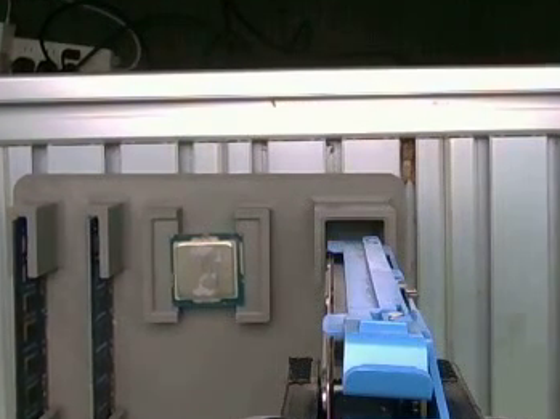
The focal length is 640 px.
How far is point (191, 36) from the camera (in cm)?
116.0
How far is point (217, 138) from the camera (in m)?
0.339
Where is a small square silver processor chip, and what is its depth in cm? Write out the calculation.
Pixel: (206, 260)
Edge pixels: (206, 235), (206, 305)
Apparent size = 305 - 235 = 70 px
Real size ≈ 3.6 cm
Distance = focal length * real size / apparent size = 640 * 3.6 / 70 = 32.9 cm
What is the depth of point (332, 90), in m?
0.339
